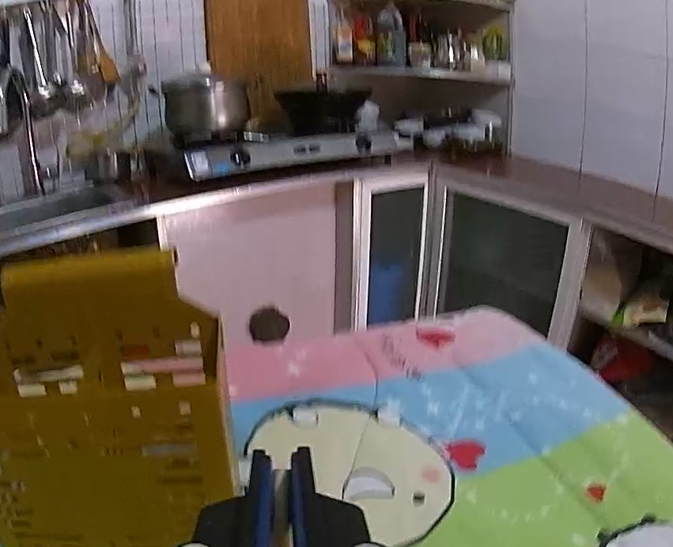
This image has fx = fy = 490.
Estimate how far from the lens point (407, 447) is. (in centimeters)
32.5
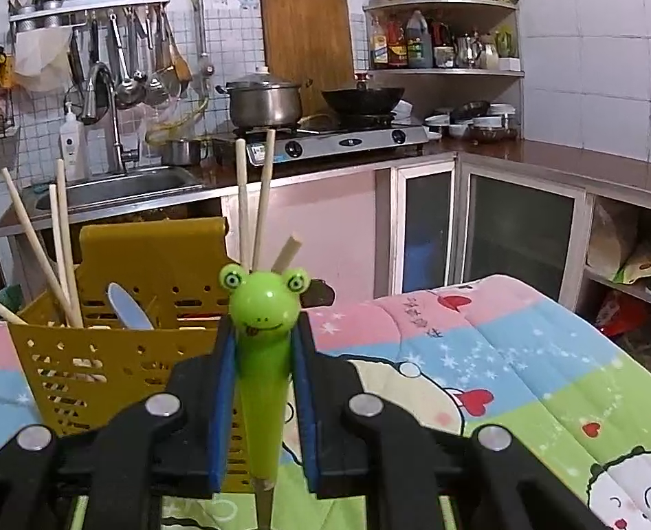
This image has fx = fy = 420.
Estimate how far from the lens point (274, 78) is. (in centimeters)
125.2
